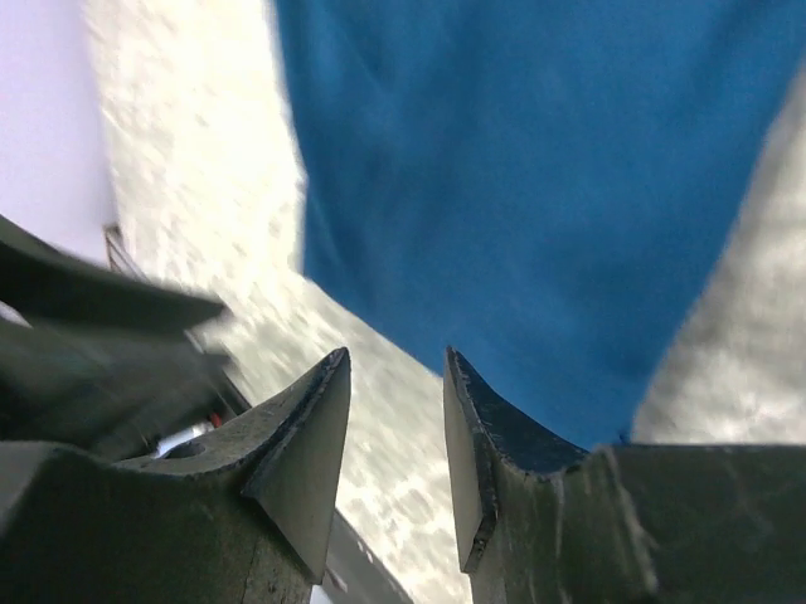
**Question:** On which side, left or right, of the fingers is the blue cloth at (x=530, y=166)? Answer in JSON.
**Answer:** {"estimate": "right"}

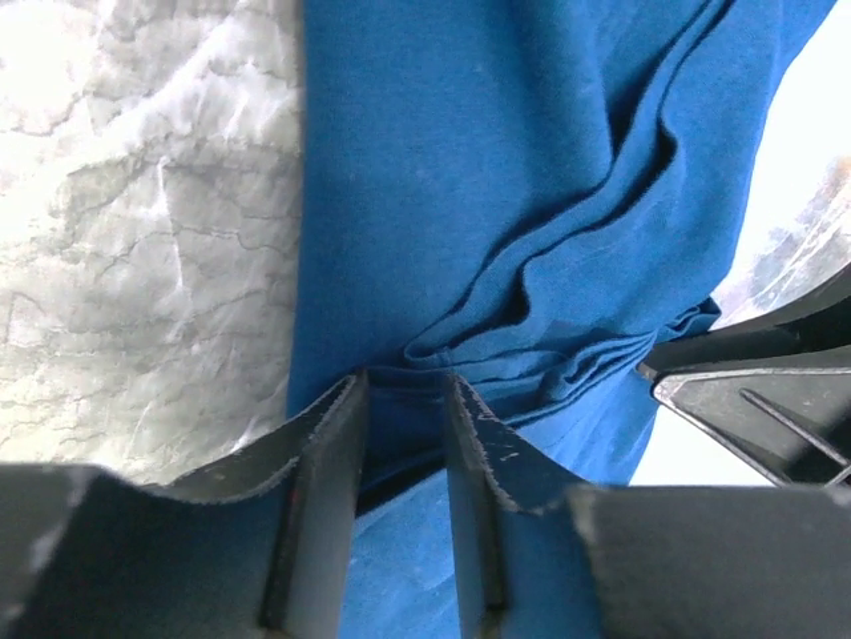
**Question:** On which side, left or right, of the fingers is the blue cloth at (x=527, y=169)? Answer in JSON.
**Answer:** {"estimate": "right"}

